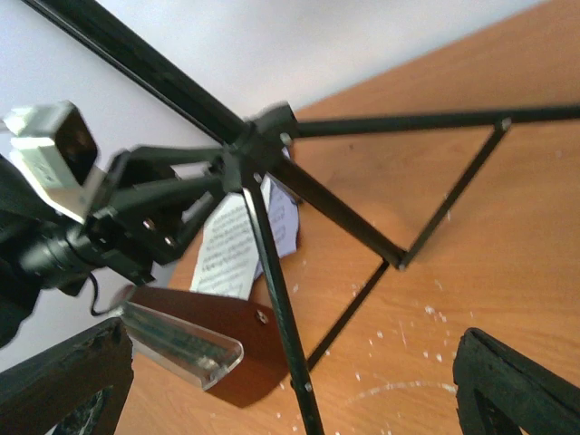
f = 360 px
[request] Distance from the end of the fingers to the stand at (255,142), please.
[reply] Approximately 15.6 centimeters
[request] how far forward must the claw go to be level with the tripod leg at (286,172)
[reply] Approximately 16.7 centimeters
